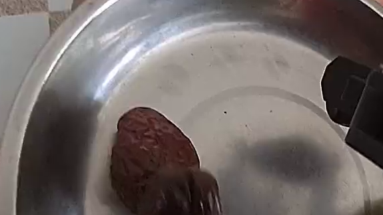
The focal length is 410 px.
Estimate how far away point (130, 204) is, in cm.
15.6
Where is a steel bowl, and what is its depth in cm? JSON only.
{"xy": [67, 84], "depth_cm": 15.6}
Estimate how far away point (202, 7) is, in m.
0.193
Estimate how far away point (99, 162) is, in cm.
17.2
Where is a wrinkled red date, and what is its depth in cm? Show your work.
Location: (150, 153)
Edges: (110, 179), (176, 127)
Size in the image = √((176 − 110)² + (179 − 127)²) = 84 px
True size ≈ 3.3 cm
Distance = focal length × true size ÷ size in the image = 410 × 3.3 ÷ 84 = 16.1 cm
